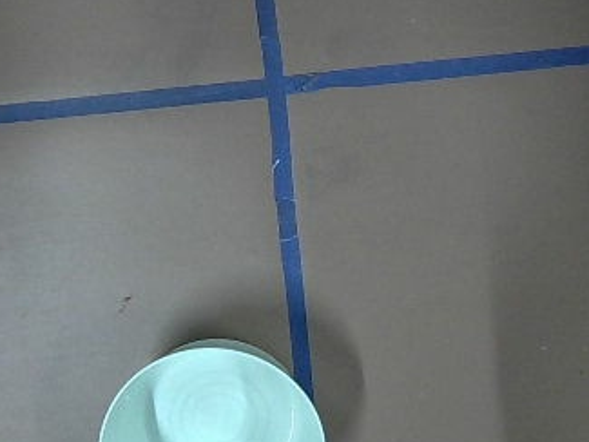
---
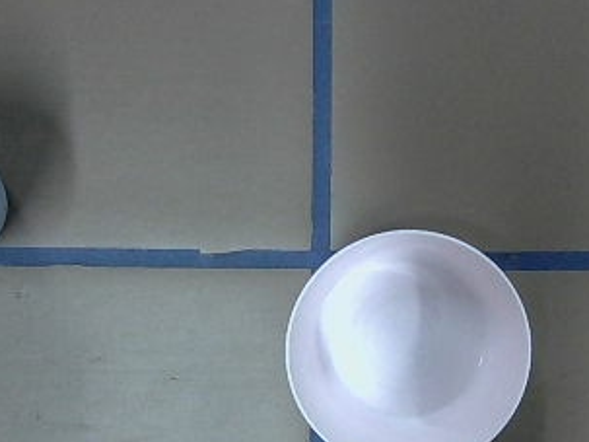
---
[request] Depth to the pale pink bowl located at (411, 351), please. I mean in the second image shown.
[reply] About 465 millimetres.
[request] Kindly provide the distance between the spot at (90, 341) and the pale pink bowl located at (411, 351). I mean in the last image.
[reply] About 170 millimetres.
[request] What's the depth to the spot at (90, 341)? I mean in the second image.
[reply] About 484 millimetres.
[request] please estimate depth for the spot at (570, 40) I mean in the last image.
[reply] About 458 millimetres.
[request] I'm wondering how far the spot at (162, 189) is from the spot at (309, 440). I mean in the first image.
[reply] About 157 millimetres.
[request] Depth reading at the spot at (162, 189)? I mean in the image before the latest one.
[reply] About 456 millimetres.
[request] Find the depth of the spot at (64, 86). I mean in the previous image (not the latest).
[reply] About 444 millimetres.
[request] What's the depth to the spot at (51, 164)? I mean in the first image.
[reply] About 453 millimetres.
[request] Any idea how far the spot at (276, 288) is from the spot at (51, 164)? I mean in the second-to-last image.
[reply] About 139 millimetres.
